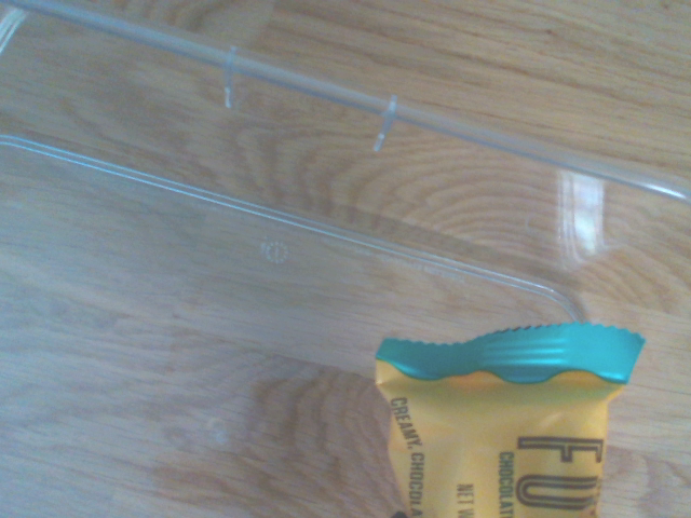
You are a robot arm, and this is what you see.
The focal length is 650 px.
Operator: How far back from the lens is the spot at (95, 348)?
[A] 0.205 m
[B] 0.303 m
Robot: [A]
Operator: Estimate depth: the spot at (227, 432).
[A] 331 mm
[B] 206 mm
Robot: [B]
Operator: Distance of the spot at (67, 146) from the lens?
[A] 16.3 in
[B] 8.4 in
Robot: [B]
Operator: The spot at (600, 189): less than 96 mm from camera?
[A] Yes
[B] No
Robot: [B]
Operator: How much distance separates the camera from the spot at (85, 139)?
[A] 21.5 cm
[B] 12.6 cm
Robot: [A]
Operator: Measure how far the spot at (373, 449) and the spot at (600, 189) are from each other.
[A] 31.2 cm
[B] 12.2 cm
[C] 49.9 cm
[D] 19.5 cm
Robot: [B]
